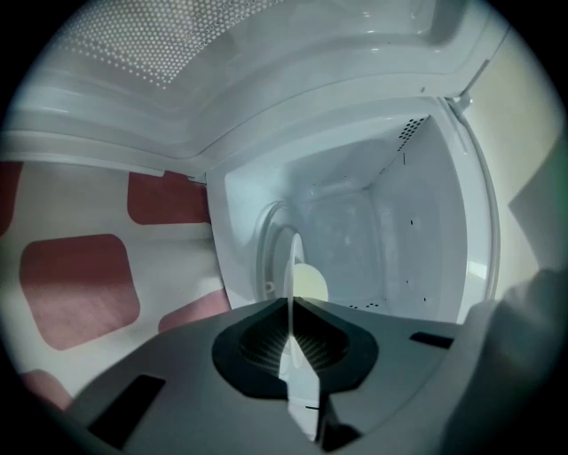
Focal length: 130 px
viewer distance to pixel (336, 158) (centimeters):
17
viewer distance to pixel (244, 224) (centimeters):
13
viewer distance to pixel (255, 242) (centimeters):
13
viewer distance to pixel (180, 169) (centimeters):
9
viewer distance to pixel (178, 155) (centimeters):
7
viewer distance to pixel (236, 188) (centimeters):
12
